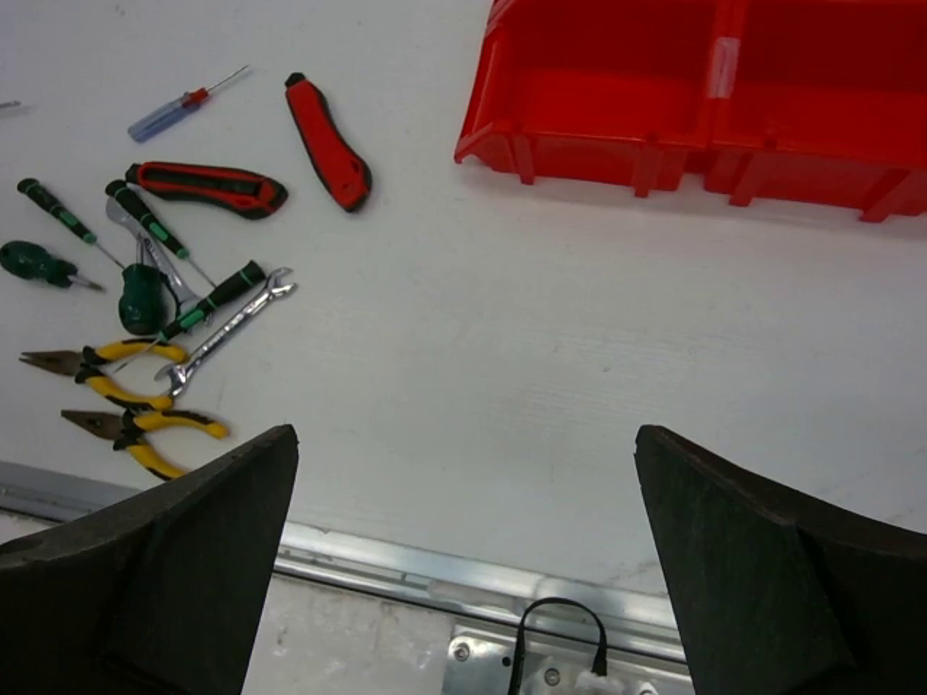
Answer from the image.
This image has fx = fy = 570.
To set a block down between the green-handled screwdriver seen at (23, 259) and the blue-handled screwdriver seen at (184, 104) in the image, which side of the green-handled screwdriver seen at (23, 259) should it go on, right or left?

right

Which side, left or right, should the arm veer to avoid clipping the blue-handled screwdriver seen at (184, 104)?

right

